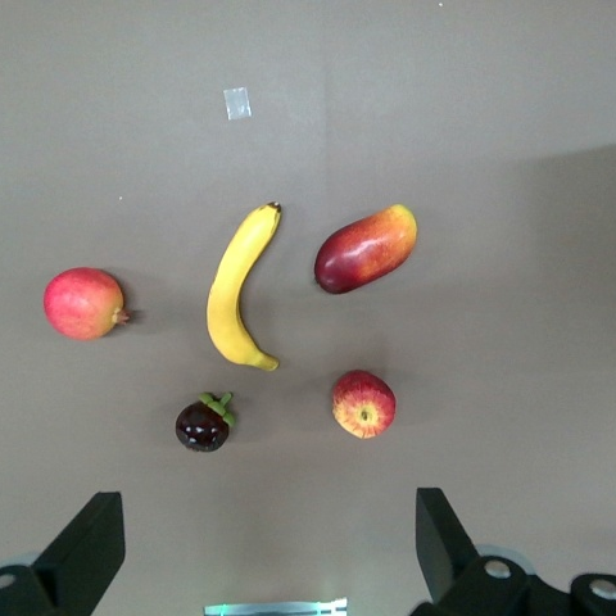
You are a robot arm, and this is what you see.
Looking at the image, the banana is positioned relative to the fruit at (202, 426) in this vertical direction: up.
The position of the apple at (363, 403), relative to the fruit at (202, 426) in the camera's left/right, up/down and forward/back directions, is 7.0 inches to the right, 1.1 inches up and 0.6 inches back.
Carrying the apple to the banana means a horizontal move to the left in the frame.
